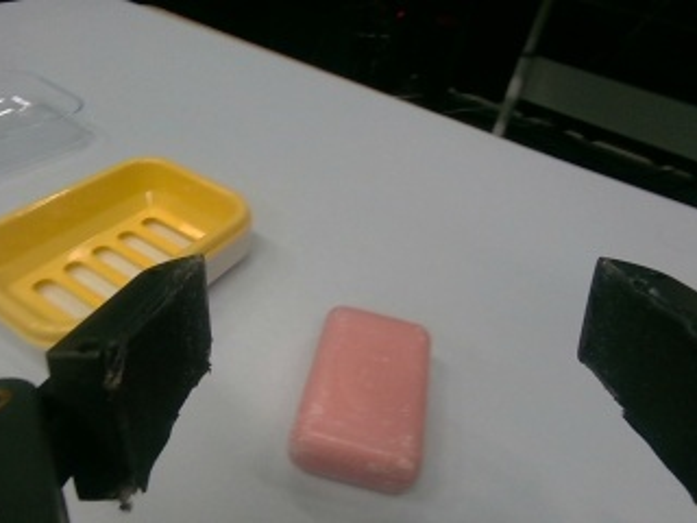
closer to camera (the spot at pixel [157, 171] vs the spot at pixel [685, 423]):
spot at pixel [685, 423]
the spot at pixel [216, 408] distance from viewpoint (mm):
213
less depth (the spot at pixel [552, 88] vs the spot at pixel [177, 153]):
spot at pixel [177, 153]
